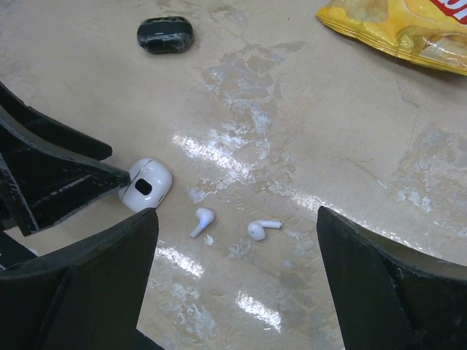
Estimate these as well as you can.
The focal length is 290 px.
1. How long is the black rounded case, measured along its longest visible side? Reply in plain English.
About 64 mm.
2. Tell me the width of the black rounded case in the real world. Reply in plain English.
Maybe 39 mm.
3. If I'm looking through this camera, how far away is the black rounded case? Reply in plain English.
Roughly 315 mm from the viewpoint.
